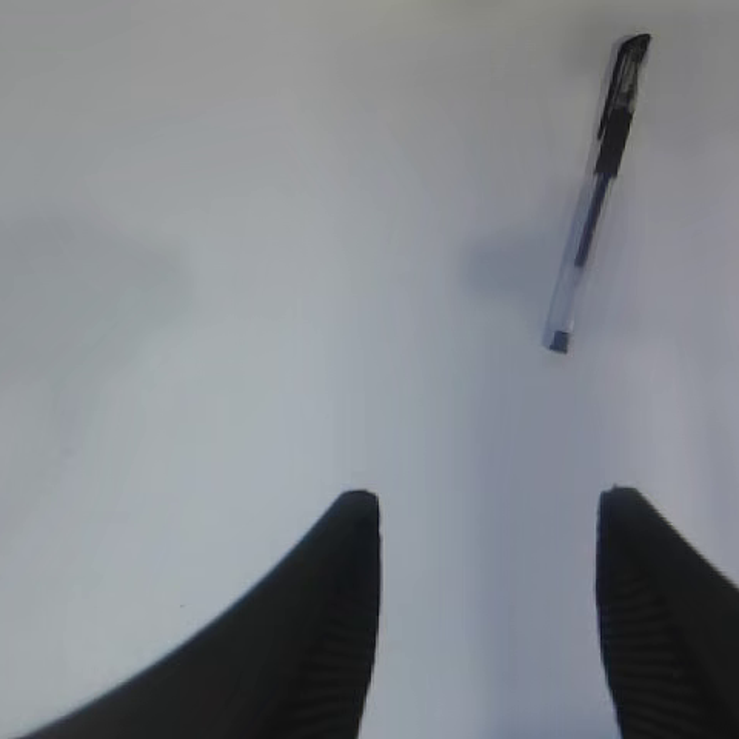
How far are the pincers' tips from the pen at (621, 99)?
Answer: 0.270m
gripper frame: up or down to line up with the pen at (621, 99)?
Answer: up
